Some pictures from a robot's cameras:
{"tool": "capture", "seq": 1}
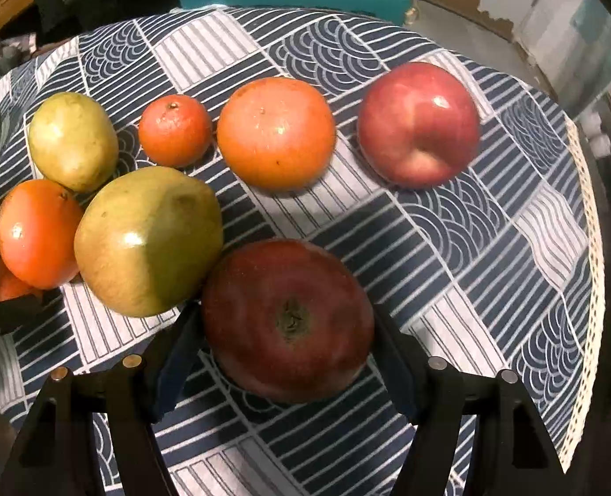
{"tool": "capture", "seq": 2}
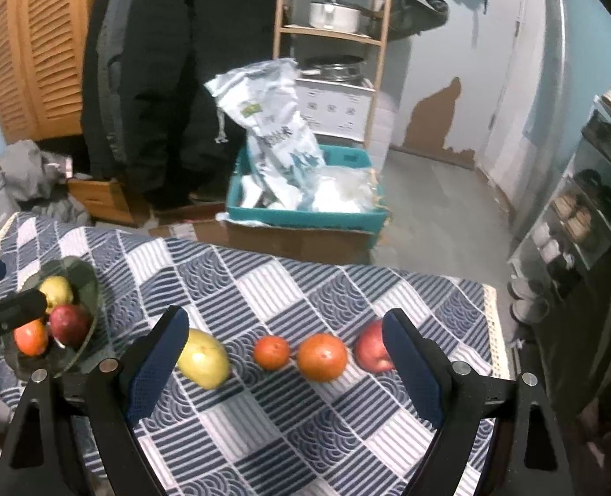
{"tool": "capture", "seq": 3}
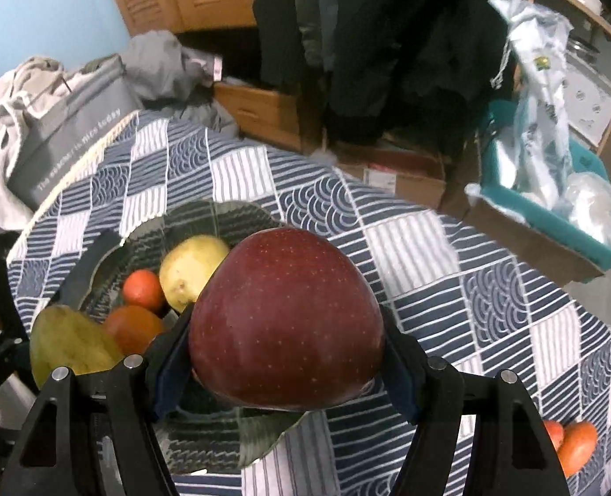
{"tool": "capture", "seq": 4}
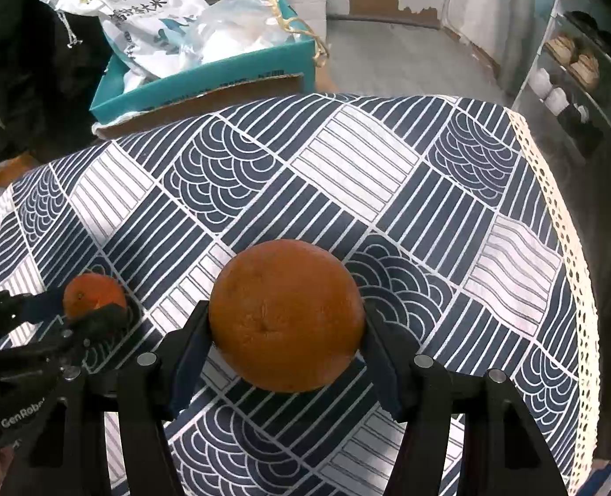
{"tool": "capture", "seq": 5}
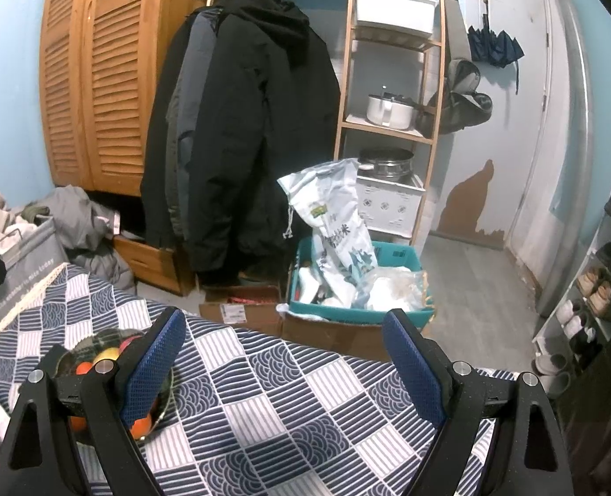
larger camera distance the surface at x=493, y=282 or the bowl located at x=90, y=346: The surface at x=493, y=282.
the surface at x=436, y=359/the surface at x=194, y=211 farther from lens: The surface at x=194, y=211.
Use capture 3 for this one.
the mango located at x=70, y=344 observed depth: 95 mm.
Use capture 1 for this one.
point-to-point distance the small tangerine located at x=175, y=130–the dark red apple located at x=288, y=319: 113 mm.
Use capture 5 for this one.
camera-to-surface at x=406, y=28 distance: 501 mm.
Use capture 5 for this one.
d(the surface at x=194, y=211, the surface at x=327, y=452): 571 mm.
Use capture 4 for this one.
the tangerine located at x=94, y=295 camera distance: 123 mm.
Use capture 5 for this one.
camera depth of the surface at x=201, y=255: 665 mm.
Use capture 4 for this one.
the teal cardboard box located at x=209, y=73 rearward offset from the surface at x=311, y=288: 200 mm.
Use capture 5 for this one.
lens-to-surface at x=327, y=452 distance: 315 mm.
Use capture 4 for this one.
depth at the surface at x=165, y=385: 63 mm.
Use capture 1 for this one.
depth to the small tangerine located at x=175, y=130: 123 mm.
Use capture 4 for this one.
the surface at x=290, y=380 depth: 88 mm.
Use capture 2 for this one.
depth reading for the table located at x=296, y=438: 269 mm.
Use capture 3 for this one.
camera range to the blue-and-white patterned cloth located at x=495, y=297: 204 mm.
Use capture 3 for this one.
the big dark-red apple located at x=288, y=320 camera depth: 72 mm.
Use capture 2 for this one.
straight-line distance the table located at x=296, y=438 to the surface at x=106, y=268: 400 mm.
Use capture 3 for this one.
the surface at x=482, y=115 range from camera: 373 mm.
